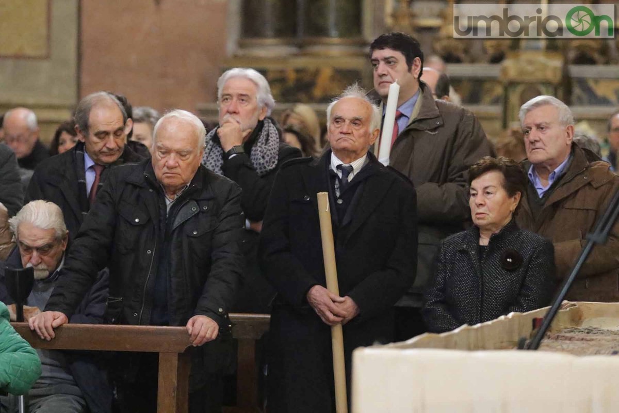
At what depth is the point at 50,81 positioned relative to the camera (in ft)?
76.2

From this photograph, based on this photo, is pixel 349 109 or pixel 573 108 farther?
pixel 573 108

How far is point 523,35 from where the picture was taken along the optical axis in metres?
25.4

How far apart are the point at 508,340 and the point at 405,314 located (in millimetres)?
3505

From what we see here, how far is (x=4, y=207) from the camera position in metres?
11.2

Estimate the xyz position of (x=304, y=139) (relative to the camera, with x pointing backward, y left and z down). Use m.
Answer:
(-14.13, 0.03, -0.42)

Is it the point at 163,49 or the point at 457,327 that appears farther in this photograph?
the point at 163,49

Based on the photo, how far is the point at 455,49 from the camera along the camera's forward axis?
2542 cm

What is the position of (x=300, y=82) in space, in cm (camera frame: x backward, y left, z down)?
(-2256, 8, -123)

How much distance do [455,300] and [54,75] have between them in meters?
14.5

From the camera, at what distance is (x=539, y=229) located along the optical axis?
10.2 metres

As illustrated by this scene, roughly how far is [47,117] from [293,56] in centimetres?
257

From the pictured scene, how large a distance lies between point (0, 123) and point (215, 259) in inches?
352

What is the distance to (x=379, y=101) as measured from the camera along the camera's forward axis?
10.8 metres

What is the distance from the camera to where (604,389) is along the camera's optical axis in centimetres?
500

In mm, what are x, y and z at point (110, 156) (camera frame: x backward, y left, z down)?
(-11016, 967, -242)

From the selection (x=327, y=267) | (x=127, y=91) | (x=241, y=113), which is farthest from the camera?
(x=127, y=91)

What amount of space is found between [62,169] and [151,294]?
6.44 ft

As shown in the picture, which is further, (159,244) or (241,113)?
(241,113)

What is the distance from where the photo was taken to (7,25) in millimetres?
23109

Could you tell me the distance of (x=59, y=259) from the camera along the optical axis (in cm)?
978

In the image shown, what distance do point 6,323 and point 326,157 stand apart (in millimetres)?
1796

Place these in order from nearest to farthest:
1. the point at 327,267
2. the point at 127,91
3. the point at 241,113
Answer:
the point at 327,267, the point at 241,113, the point at 127,91
